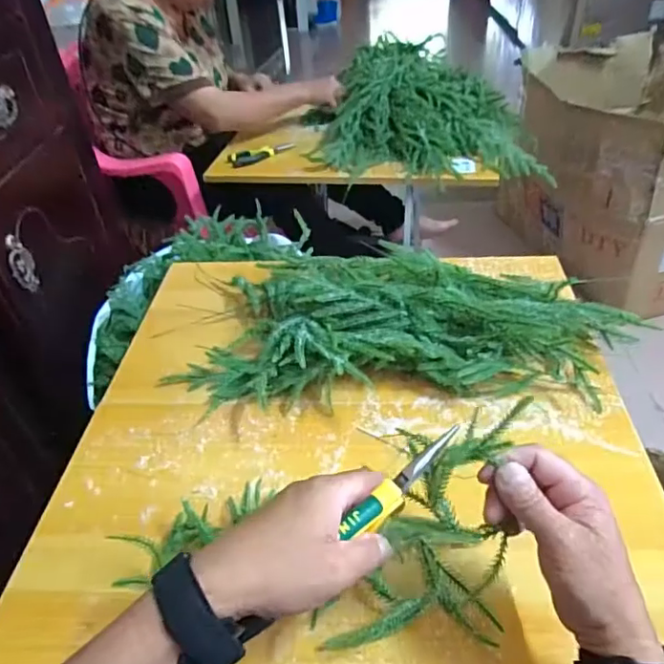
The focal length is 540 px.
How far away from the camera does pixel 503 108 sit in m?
1.134

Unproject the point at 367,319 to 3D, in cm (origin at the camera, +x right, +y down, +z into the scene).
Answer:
(4.2, -1.5, 64.4)

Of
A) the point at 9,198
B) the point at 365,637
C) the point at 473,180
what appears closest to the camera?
the point at 365,637

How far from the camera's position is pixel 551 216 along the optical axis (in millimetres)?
1445

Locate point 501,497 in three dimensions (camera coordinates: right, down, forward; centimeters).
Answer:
(11.6, 11.4, 37.3)

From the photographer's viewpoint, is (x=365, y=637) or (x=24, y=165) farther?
(x=24, y=165)

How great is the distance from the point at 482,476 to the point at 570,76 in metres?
1.559

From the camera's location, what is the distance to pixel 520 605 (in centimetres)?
47.8

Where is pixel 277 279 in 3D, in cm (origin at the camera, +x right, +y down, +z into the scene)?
(-7.1, -6.9, 70.8)

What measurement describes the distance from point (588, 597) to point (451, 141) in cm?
89.9

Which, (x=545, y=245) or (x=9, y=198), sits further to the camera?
(x=545, y=245)

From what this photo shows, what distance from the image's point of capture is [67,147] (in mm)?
888

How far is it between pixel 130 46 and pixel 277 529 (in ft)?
3.456

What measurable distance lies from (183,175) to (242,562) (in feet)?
3.351

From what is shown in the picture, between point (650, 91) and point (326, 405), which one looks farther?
point (650, 91)

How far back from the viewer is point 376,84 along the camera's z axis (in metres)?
1.132

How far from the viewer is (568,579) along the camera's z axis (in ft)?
1.094

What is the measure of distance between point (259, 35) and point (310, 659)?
272.4 cm

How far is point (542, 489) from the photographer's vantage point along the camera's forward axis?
1.233ft

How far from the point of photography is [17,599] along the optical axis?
46.3cm

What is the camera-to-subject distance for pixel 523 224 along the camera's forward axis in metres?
1.627

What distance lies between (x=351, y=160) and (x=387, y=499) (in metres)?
0.833

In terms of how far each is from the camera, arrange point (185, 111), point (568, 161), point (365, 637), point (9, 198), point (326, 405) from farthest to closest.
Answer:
point (568, 161)
point (185, 111)
point (9, 198)
point (326, 405)
point (365, 637)
